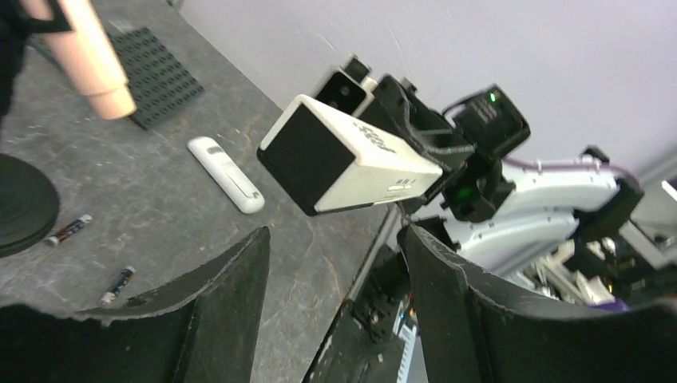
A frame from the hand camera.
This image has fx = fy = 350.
Q: Where does the remote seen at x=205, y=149 sit, left or right, with respect to the gripper?
A: Left.
Q: Along the tool's pointing axis, how far past the tip is the remote? Use mm.
A: 292 mm.
